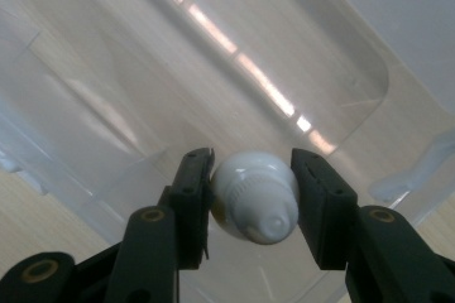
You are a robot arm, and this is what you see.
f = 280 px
Quick check: the small white bottle wider than 10 millimetres?
yes

How far does the camera sit from the small white bottle? Use a full sentence.
Along the camera's viewing axis, the small white bottle is 76 millimetres out.

